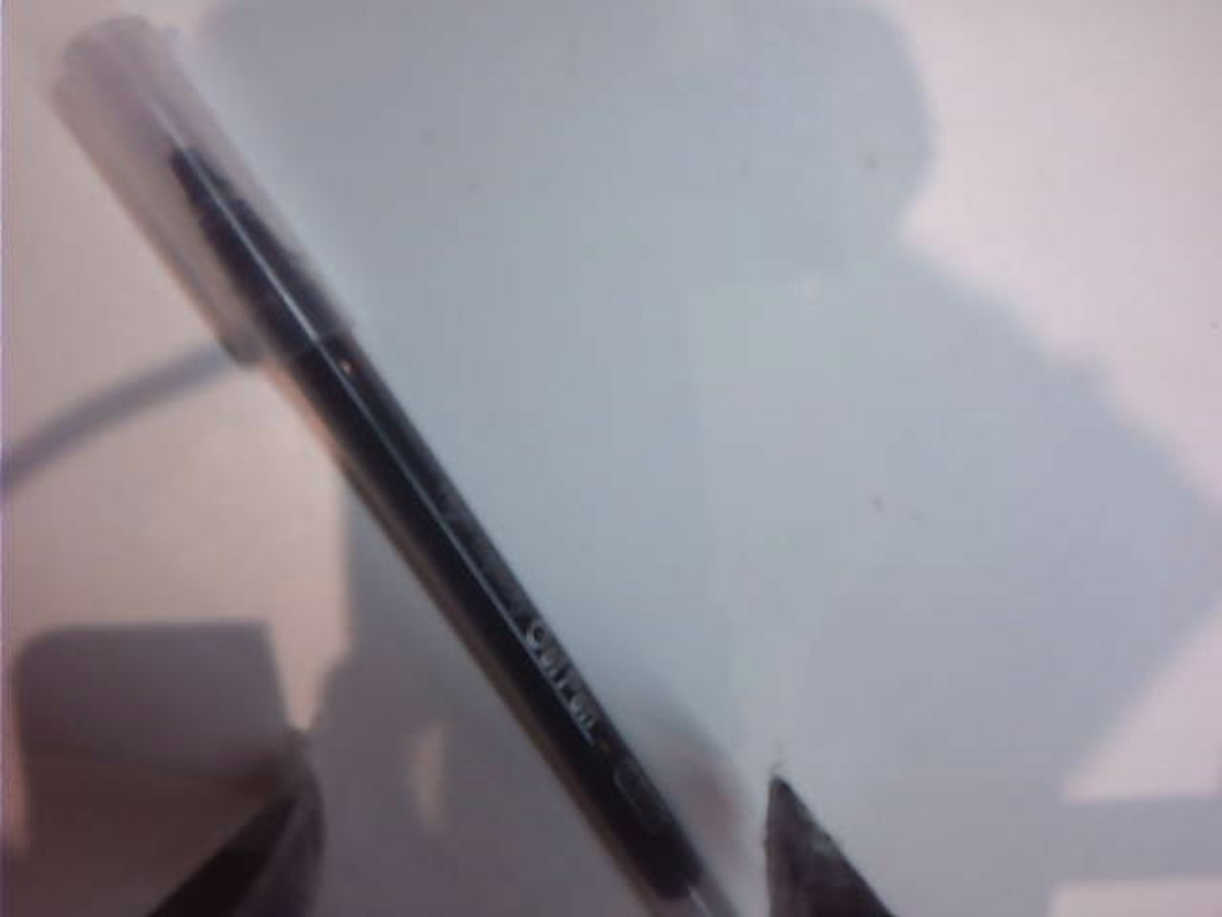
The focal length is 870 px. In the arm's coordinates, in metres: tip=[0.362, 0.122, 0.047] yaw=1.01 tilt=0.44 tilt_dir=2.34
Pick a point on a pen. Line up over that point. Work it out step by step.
Pen: pixel (167, 157)
Spot straight below the gripper: (540, 750)
Error right in the image ≈ -0.041 m
Error up in the image ≈ 0.069 m
Image right, in the arm's axes = (cos(yaw), sin(yaw)) = (cos(1.01), sin(1.01)) = (0.532, 0.847)
Image up, in the arm's axes = (-sin(yaw), cos(yaw)) = (-0.847, 0.532)
Move = error right × image right + error up × image up = -0.041 × (0.532, 0.847) + 0.069 × (-0.847, 0.532) = (-0.080, 0.002) m
New position = tip + move = (0.362, 0.122) + (-0.080, 0.002) = (0.282, 0.124) m
Length of the move = √((-0.080)² + 0.002²) = 0.080 m
Lined up to begin with (within 0.02 m)? 0.080 ≥ 0.02, so no
